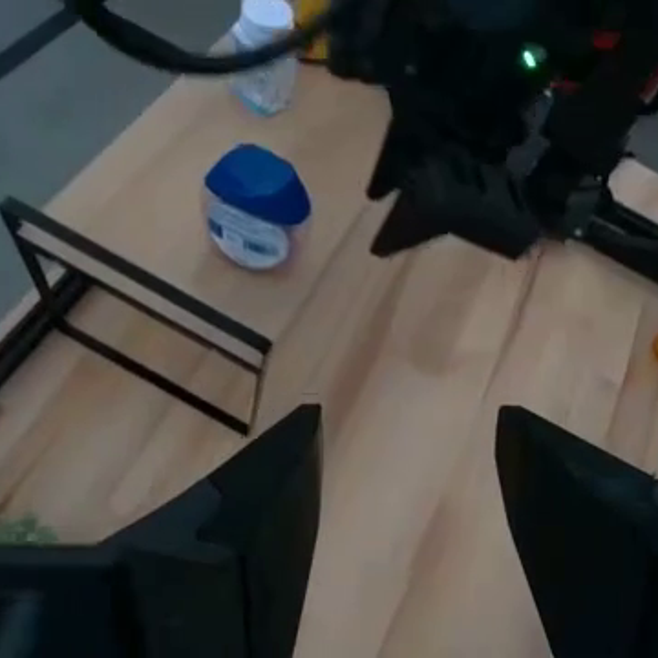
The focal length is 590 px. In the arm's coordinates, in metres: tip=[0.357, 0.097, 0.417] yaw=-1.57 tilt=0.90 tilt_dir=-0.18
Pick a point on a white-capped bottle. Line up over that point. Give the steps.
White-capped bottle: pixel (264, 84)
Going straight down, the gripper lands at: (262, 623)
Offset right in the image ≈ -0.045 m
Offset up in the image ≈ 0.378 m
Image right, in the arm's axes = (cos(yaw), sin(yaw)) = (cos(-1.57), sin(-1.57)) = (0.001, -1.000)
Image up, in the arm's axes = (-sin(yaw), cos(yaw)) = (1.000, 0.001)
Move = offset right × image right + offset up × image up = -0.045 × (0.001, -1.000) + 0.378 × (1.000, 0.001) = (0.378, 0.045) m
Target = tip + move = (0.357, 0.097) + (0.378, 0.045) = (0.735, 0.142) m
Length of the move = √(0.378² + 0.045²) = 0.381 m
Already lined up (within 0.02 m)? 0.381 ≥ 0.02, so no
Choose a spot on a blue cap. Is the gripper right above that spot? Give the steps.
Blue cap: pixel (253, 180)
Going straight down, the gripper lands at: (262, 623)
Offset right in the image ≈ -0.042 m
Offset up in the image ≈ 0.233 m
Image right, in the arm's axes = (cos(yaw), sin(yaw)) = (cos(-1.57), sin(-1.57)) = (0.001, -1.000)
Image up, in the arm's axes = (-sin(yaw), cos(yaw)) = (1.000, 0.001)
Move = offset right × image right + offset up × image up = -0.042 × (0.001, -1.000) + 0.233 × (1.000, 0.001) = (0.233, 0.042) m
Target = tip + move = (0.357, 0.097) + (0.233, 0.042) = (0.590, 0.139) m
Length of the move = √(0.233² + 0.042²) = 0.237 m
Lined up (within 0.02 m)? 0.237 ≥ 0.02, so no
